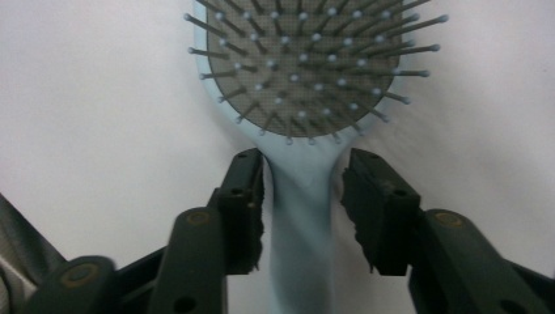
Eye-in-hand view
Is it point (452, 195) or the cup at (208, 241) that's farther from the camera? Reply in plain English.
I'd need a view that shows the cup, and this one doesn't.

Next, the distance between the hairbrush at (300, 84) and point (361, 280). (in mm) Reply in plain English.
The straight-line distance between the hairbrush at (300, 84) and point (361, 280) is 92 mm.

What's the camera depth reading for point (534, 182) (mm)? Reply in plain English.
The camera is separated from point (534, 182) by 116 mm.

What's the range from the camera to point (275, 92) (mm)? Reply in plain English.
Looking through the camera, point (275, 92) is about 86 mm away.

